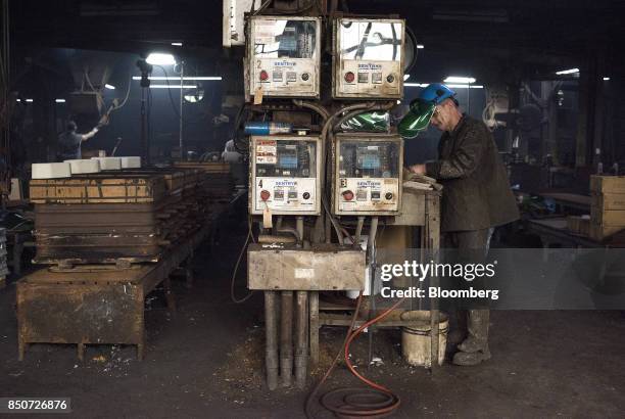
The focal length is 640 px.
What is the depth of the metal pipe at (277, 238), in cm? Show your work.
Edges: (258, 238), (296, 239)
Actual size ~ 23.4 cm
Apparent size = sqrt((296 - 258)**2 + (239 - 238)**2) = 38 px
Depth = focal length * actual size / apparent size = 640 * 23.4 / 38 = 394.1 cm
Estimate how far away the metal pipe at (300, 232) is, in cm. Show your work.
Edges: (299, 216), (300, 245)
Actual size ~ 17.8 cm
Apparent size = sqrt((300 - 299)**2 + (245 - 216)**2) = 29 px
Depth = focal length * actual size / apparent size = 640 * 17.8 / 29 = 392.8 cm
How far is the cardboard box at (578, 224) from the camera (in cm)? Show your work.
Edges: (566, 225), (590, 225)
Actual size ~ 23.6 cm
Apparent size = 590 - 566 = 24 px
Depth = focal length * actual size / apparent size = 640 * 23.6 / 24 = 629.3 cm
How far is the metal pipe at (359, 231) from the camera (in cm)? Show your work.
Edges: (361, 216), (356, 247)
Actual size ~ 19.3 cm
Apparent size = sqrt((361 - 356)**2 + (247 - 216)**2) = 31 px
Depth = focal length * actual size / apparent size = 640 * 19.3 / 31 = 398.5 cm
